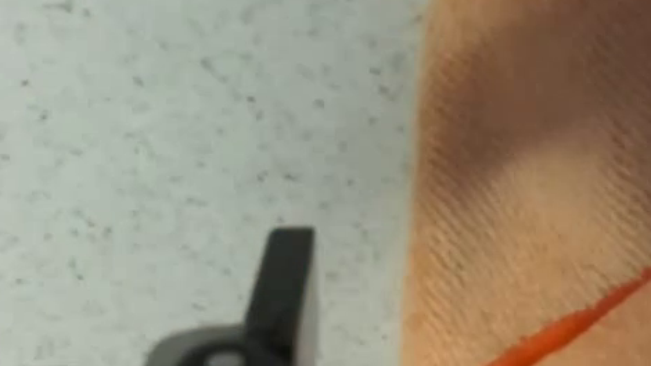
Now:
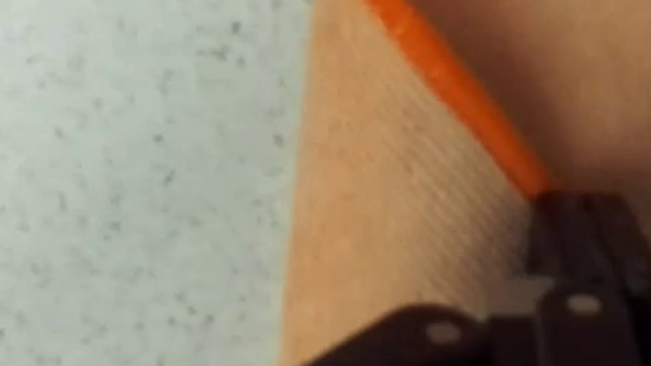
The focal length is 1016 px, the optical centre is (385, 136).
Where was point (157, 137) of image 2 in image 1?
[14, 79]
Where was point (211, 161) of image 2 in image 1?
[69, 98]
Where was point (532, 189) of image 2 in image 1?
moved
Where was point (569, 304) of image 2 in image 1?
on the gripper
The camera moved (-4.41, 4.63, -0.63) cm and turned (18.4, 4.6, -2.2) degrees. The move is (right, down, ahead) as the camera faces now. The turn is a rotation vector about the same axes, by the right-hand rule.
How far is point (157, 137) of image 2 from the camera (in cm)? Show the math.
Match in image 1: (14, 79)
Lens distortion: small
Without the rotation = (14, 79) rotated by (-18.4, -4.6, 2.2) degrees = (-100, 399)
Parallax in y = 399 - 137 = 262 px
Pixels from centre = 399 - 136 = 263 px
Depth = (focal length * move down - pixels from centre * move ahead) / parallax = (1016 * 4.63 - 263 * (-0.63)) / 262 = (4704.08 - (-165.69)) / 262 = 4869.77 / 262 = 18.6 cm
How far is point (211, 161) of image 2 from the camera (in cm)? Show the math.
Match in image 1: (69, 98)
Lens distortion: small
Without the rotation = (69, 98) rotated by (-18.4, -4.6, 2.2) degrees = (-43, 421)
Parallax in y = 421 - 161 = 260 px
Pixels from centre = 421 - 136 = 285 px
Depth = (focal length * move down - pixels from centre * move ahead) / parallax = (1016 * 4.63 - 285 * (-0.63)) / 260 = (4704.08 - (-179.55)) / 260 = 4883.63 / 260 = 18.8 cm
